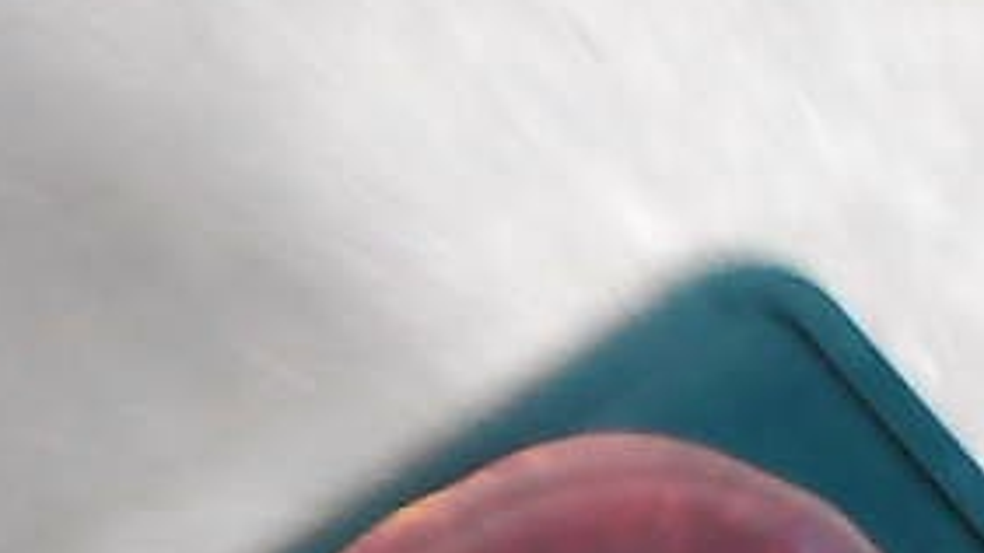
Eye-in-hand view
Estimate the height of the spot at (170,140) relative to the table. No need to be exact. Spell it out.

zero millimetres

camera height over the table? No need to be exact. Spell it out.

three hundred sixty-three millimetres

